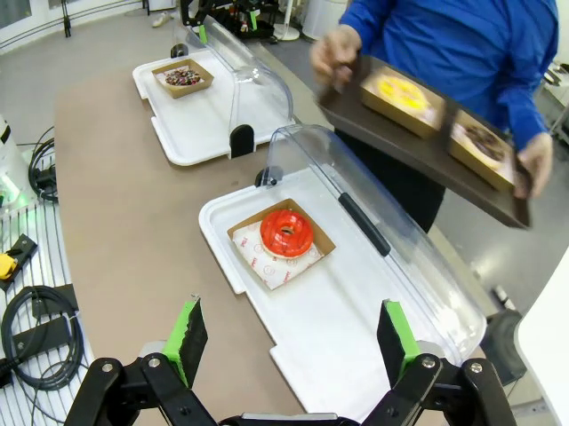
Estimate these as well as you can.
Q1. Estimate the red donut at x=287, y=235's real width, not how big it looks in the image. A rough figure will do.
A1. 9 centimetres or so.

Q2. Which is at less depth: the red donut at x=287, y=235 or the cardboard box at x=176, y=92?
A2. The closer one is the red donut.

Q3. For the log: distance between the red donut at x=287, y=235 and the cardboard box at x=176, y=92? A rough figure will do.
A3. Roughly 49 centimetres.

